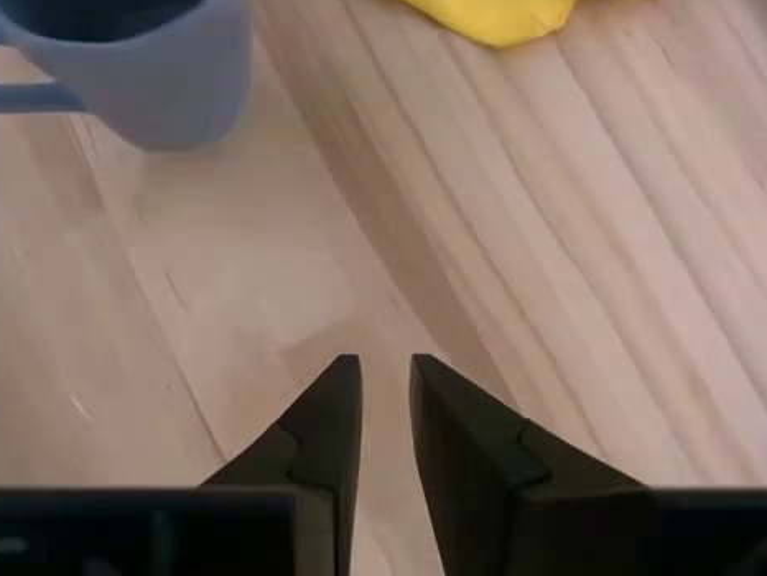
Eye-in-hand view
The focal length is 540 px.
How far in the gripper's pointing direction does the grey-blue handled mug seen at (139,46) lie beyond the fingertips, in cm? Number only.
7.9
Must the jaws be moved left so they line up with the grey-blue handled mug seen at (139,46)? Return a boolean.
True
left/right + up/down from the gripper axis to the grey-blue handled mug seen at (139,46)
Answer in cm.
7.2 left, 6.6 up
